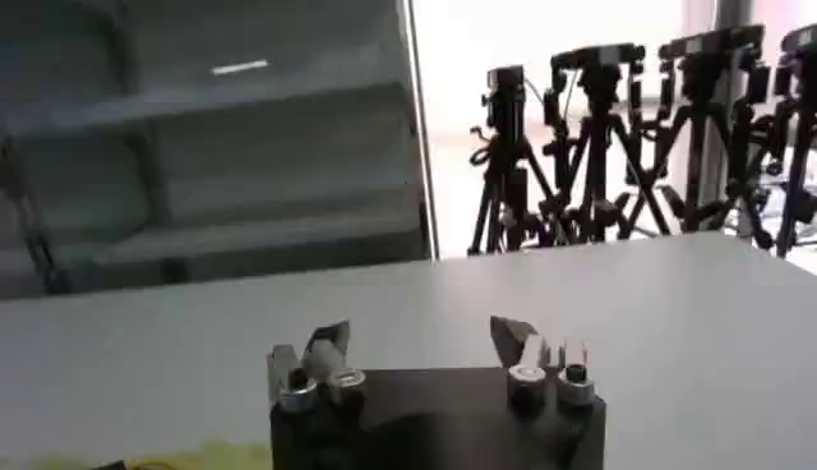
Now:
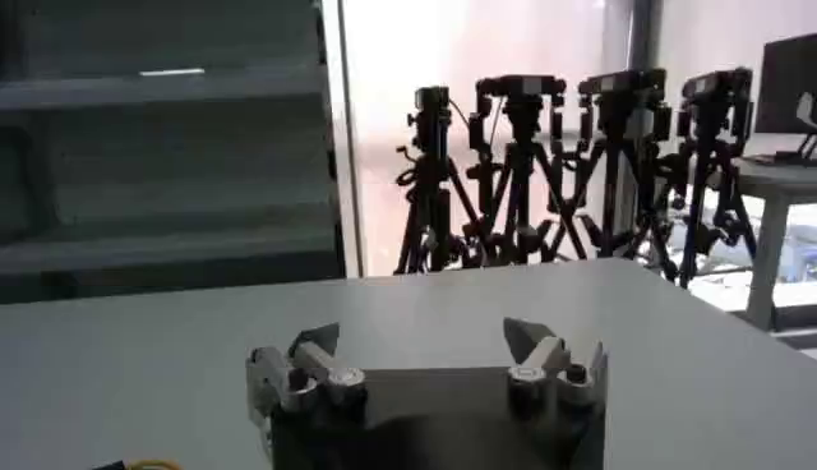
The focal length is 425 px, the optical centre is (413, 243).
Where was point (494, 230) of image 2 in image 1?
[570, 206]
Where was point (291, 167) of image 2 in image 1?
[368, 153]
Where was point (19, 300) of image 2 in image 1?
[147, 283]
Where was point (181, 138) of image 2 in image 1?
[268, 132]
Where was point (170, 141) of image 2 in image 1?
[259, 135]
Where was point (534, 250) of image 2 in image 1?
[611, 224]
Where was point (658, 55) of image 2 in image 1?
[751, 11]
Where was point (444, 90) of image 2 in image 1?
[519, 68]
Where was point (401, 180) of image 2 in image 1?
[474, 160]
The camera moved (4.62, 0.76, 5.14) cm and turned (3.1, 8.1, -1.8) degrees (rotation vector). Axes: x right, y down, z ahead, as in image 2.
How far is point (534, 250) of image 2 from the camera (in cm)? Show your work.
In image 1: (611, 224)
Lens distortion: small
Corrected for the turn = (611, 224) rotated by (-3.1, -8.1, 1.8) degrees = (542, 252)
Parallax in x = 542 - 534 = 8 px, too small to triangulate
Depth: about 123.8 cm
